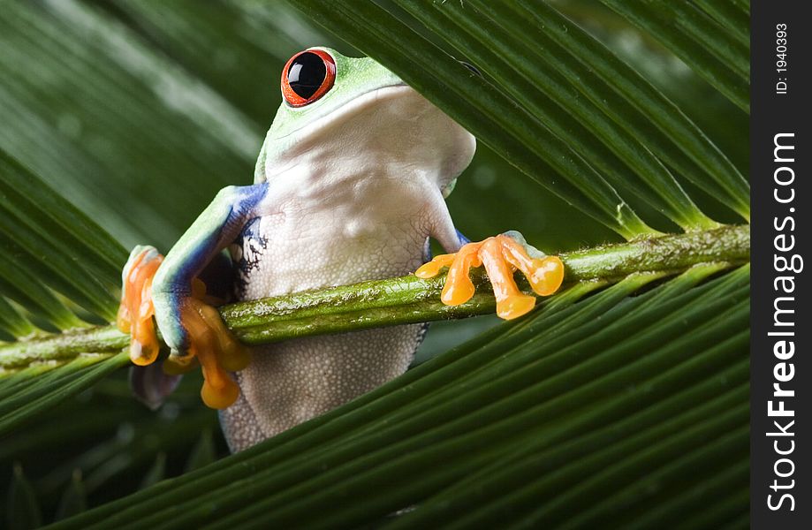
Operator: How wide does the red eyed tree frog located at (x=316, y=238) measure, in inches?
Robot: Around 1.0 in across.
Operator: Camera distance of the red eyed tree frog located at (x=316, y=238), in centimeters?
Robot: It's roughly 13.9 cm from the lens.
